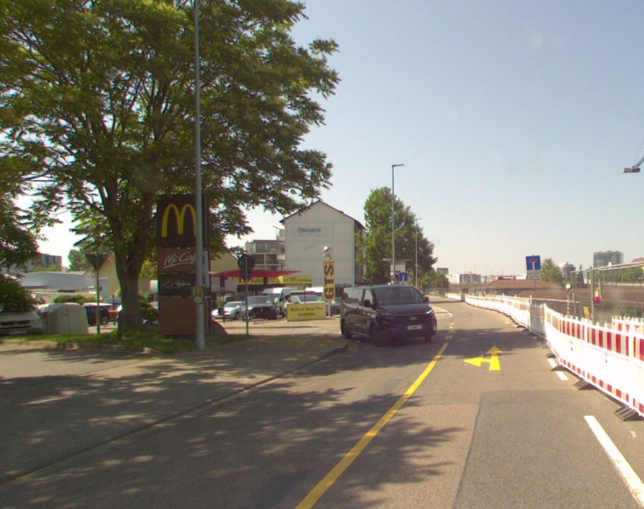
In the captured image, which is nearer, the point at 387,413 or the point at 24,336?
the point at 387,413

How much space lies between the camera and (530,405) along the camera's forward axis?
7.21m

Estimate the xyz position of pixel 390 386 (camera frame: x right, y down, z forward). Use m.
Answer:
(1.25, 2.30, 9.99)

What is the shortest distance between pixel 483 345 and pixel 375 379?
625 cm

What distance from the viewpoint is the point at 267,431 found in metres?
7.17

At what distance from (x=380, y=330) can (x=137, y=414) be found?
10.3 m

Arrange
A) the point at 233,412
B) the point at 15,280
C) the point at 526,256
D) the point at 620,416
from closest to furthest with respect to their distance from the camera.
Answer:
1. the point at 620,416
2. the point at 233,412
3. the point at 526,256
4. the point at 15,280

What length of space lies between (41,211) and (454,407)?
608 inches

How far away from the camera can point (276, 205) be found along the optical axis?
2250 centimetres

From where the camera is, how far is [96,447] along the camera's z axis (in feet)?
24.0

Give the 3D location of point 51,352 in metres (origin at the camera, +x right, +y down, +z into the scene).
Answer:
(-6.87, 2.74, 18.26)

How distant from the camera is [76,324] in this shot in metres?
28.1

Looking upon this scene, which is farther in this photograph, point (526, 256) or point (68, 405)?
point (526, 256)

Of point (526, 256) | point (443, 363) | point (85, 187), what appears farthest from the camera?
point (526, 256)

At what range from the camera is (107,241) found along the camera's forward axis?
770 inches

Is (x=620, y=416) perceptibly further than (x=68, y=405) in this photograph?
No

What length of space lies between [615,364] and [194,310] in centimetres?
1420

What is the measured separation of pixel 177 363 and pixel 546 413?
32.7 feet

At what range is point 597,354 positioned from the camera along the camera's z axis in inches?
301

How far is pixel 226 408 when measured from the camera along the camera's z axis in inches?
360

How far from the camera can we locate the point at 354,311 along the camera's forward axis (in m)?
20.6

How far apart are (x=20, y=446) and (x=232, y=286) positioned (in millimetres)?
58712

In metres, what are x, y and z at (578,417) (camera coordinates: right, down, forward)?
(3.09, 1.97, 6.30)
